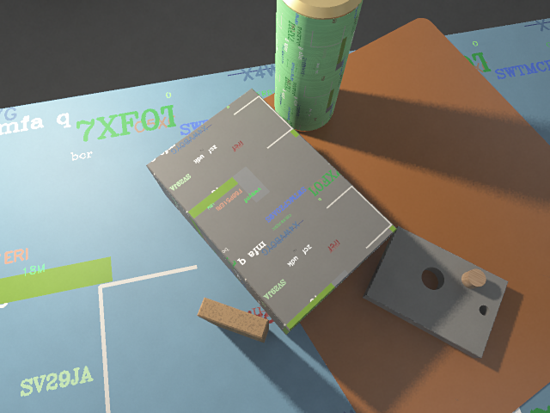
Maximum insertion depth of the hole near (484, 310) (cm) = 0.9
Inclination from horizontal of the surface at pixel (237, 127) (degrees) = 0
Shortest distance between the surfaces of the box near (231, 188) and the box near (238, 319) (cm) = 0.6
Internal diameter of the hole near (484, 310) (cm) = 0.7
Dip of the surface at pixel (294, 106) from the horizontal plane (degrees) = 90
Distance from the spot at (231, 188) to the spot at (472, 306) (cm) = 19.4
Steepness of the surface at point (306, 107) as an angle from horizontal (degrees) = 90
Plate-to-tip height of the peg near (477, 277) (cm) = 1.1
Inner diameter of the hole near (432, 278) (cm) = 1.7
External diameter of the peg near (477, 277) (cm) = 1.3
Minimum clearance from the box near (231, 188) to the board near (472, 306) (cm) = 0.6
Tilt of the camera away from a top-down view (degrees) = 20
